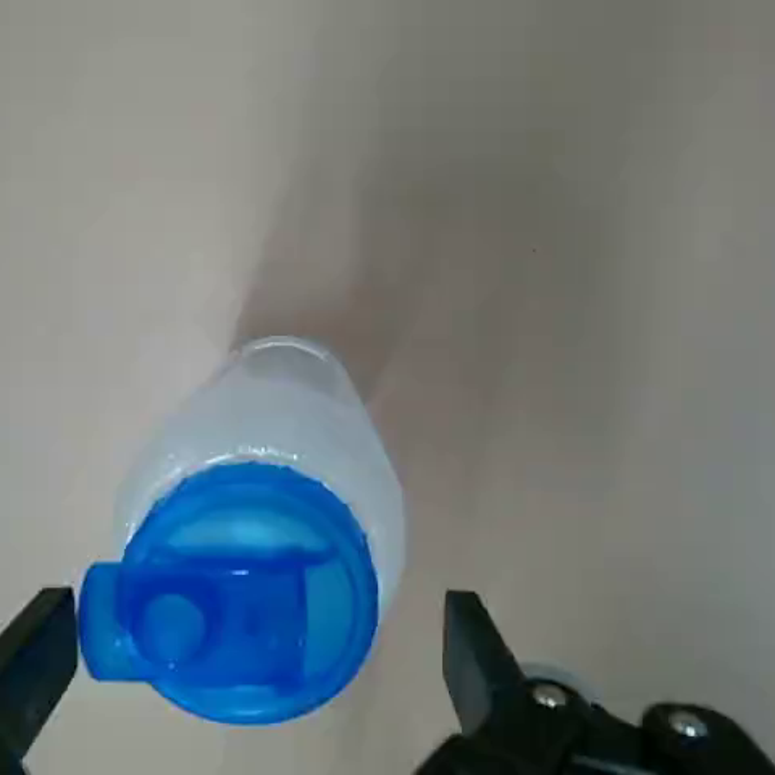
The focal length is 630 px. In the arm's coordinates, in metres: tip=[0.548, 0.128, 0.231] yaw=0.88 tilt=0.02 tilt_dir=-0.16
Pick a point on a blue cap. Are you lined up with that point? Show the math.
Blue cap: at (238, 601)
Spot straight below the gripper: (263, 599)
Error right in the image ≈ -0.005 m
Error up in the image ≈ 0.009 m
Image right, in the arm's axes = (cos(yaw), sin(yaw)) = (cos(0.88), sin(0.88)) = (0.637, 0.771)
Image up, in the arm's axes = (-sin(yaw), cos(yaw)) = (-0.771, 0.637)
Move = error right * image right + error up * image up = -0.005 * (0.637, 0.771) + 0.009 * (-0.771, 0.637) = (-0.010, 0.002) m
Goal = tip + move = (0.548, 0.128) + (-0.010, 0.002) = (0.538, 0.130) m
Distance to move = sqrt((-0.010)^2 + 0.002^2) = 0.010 m
Lined up (within 0.02 m)? 0.010 < 0.02, so yes
